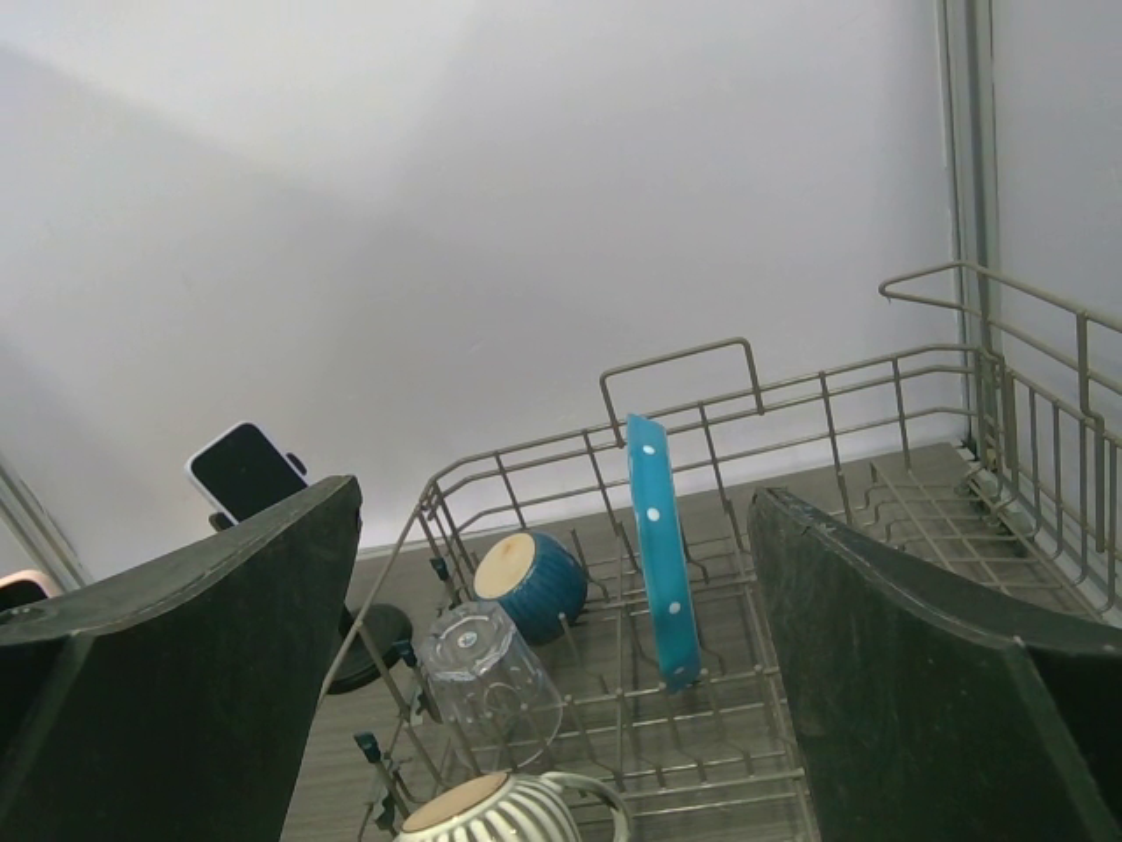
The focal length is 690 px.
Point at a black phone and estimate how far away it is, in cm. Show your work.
Pixel: (239, 472)
Edge pixels: (213, 503), (276, 447)
Size in pixels = sqrt((276 - 213)**2 + (503 - 447)**2) = 84 px
Actual size ~ 7.1 cm
Depth = focal length * actual size / size in pixels = 690 * 7.1 / 84 = 58.3 cm
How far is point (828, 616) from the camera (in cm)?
10.5
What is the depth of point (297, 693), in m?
0.117
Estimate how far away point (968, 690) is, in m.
0.068
